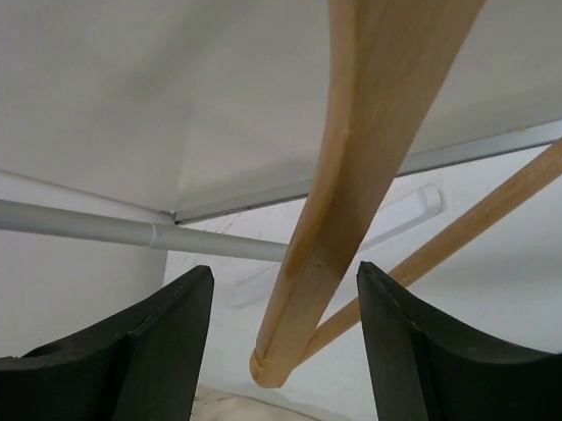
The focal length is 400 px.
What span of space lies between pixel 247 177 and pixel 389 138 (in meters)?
0.532

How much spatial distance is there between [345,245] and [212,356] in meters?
0.604

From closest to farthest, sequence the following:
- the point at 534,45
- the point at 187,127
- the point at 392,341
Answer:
the point at 392,341
the point at 534,45
the point at 187,127

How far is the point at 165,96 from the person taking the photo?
0.406 m

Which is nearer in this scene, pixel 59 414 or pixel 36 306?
pixel 59 414

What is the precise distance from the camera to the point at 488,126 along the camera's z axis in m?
0.391

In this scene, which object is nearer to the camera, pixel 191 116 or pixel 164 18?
pixel 164 18

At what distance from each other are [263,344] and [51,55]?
341mm

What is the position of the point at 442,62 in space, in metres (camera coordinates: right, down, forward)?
(0.037, -0.034, 0.091)

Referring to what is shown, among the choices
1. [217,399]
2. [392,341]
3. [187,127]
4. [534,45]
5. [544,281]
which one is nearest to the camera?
[392,341]

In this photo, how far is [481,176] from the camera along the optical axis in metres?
0.413

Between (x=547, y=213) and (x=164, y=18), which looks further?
(x=547, y=213)

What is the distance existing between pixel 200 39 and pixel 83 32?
0.095 metres

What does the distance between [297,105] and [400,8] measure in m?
0.319

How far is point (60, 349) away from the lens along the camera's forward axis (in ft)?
0.250

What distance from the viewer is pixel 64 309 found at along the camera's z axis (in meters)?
0.776

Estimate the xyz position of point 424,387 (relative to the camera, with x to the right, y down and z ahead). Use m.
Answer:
(0.025, 0.031, 0.068)

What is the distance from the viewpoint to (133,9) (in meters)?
0.293

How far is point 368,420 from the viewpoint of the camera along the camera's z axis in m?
0.438

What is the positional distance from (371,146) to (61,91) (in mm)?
417

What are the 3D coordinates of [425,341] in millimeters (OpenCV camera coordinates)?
(28, 25, 75)

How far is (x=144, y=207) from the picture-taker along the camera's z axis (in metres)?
0.890

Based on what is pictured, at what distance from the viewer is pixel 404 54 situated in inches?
3.42
